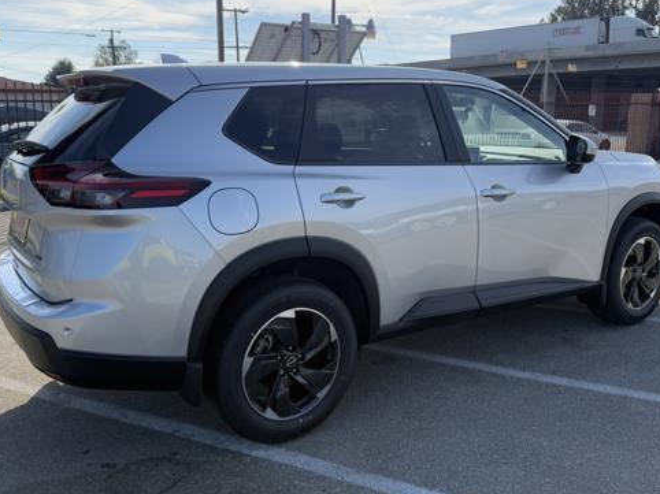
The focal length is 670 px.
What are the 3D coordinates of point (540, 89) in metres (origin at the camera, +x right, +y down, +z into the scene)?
(17.08, -12.80, 54.27)

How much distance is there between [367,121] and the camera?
3.61 metres

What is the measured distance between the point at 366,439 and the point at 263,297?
93 cm

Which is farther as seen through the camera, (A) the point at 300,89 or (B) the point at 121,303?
(A) the point at 300,89

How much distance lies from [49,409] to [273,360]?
1.41 metres

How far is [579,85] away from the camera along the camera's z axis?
58.8 meters

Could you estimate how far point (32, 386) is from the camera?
402 centimetres

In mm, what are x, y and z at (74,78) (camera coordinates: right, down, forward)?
(-1335, -880, 3468)

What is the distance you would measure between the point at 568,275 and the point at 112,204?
119 inches

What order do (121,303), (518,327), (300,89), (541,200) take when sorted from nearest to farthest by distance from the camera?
(121,303), (300,89), (541,200), (518,327)

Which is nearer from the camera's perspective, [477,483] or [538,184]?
[477,483]

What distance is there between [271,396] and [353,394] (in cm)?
78

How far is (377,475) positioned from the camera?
3.09m

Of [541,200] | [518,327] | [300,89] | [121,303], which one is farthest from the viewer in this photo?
[518,327]

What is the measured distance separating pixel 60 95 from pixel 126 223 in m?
11.1

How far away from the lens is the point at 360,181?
341 cm

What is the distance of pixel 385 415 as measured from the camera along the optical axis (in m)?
3.67

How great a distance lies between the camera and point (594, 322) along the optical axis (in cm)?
516

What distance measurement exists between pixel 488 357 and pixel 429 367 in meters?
0.44

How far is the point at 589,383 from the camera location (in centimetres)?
406

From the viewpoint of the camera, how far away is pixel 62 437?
343 centimetres

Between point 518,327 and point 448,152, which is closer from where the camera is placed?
point 448,152

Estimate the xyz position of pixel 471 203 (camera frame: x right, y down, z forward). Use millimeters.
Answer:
(802, -249, 3803)
